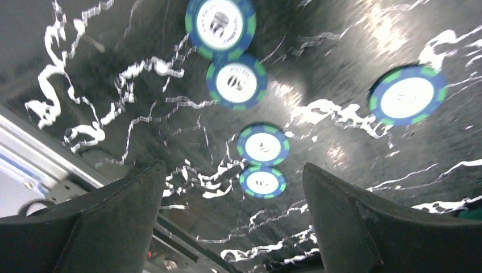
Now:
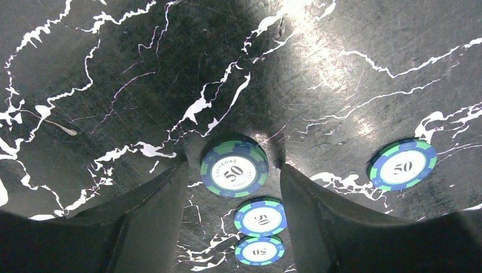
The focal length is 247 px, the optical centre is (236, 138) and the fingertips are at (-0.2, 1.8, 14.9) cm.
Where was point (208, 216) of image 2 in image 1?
[215, 139]
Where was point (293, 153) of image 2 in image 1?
[290, 75]
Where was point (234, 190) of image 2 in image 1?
[233, 102]
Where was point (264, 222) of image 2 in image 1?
[264, 150]
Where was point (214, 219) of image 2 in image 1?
[219, 144]
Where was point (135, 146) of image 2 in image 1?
[150, 63]
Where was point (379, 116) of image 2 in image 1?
[378, 36]
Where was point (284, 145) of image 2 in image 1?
[280, 66]
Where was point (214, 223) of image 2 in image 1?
[220, 147]
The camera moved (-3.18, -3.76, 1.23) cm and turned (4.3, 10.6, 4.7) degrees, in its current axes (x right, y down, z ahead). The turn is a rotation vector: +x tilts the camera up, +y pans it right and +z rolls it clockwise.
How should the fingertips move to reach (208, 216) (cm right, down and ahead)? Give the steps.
Match in image 1: (215, 139)
Lens distortion: small
With the camera's turn undone = (215, 139) rotated by (-4.3, -10.6, -4.7) degrees = (169, 162)
Shift in y = 162 - 216 = -54 px
Pixels from centre = 162 - 138 = 24 px
Depth = (focal length * move down - pixels from centre * move ahead) / shift = (247 * (-3.76) - 24 * 1.23) / (-54) = (-928.72 - 29.52) / (-54) = -958.24 / (-54) = 17.7 cm
Right of the camera = (x - centre x) * depth / focal length = (208 - 236) * 17.7 / 247 = -2.0 cm
Down from the camera = (y - centre y) * depth / focal length = (216 - 138) * 17.7 / 247 = 5.6 cm
From the fingertips = (right, down, depth) - fingertips = (-2.0, 5.6, 17.7) - (-0.2, 1.8, 14.9) = (-1.8, 3.8, 2.8) cm
Is that point where the fingertips would close? no
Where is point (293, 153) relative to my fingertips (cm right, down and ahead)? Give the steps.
Match in image 1: (290, 75)
Lens distortion: small
With the camera's turn undone = (290, 75) rotated by (-4.3, -10.6, -4.7) degrees = (239, 93)
Shift in y = 93 - 153 = -60 px
Pixels from centre = 93 - 138 = -45 px
Depth = (focal length * move down - pixels from centre * move ahead) / shift = (247 * (-3.76) - (-45) * 1.23) / (-60) = (-928.72 - (-55.35)) / (-60) = -873.37 / (-60) = 14.6 cm
Right of the camera = (x - centre x) * depth / focal length = (293 - 236) * 14.6 / 247 = 3.4 cm
Down from the camera = (y - centre y) * depth / focal length = (153 - 138) * 14.6 / 247 = 0.9 cm
From the fingertips = (right, down, depth) - fingertips = (3.4, 0.9, 14.6) - (-0.2, 1.8, 14.9) = (3.6, -0.9, -0.3) cm
Is that point where the fingertips would close? maybe
